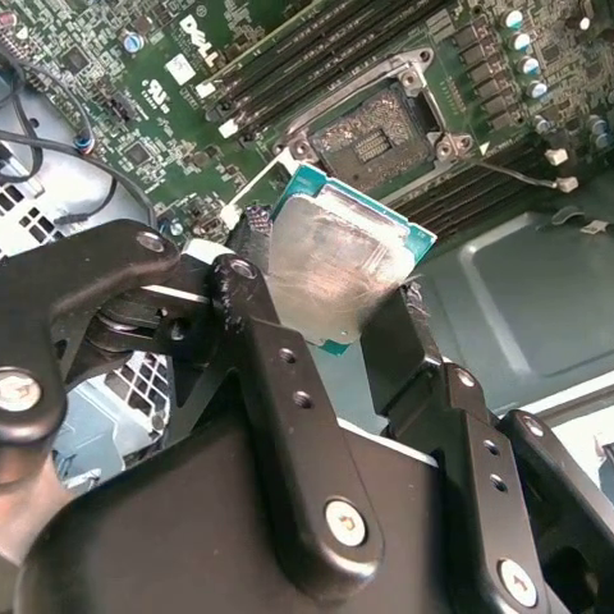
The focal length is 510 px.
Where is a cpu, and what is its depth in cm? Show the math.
Location: (335, 255)
Edge pixels: (269, 230), (384, 294)
Apparent size = √((384 - 269)² + (294 - 230)²) = 132 px
True size ≈ 3.9 cm
Distance = focal length · true size / apparent size = 510 · 3.9 / 132 = 15.1 cm
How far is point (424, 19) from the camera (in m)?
0.261
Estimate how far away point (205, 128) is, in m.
0.298
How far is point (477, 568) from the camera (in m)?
0.066
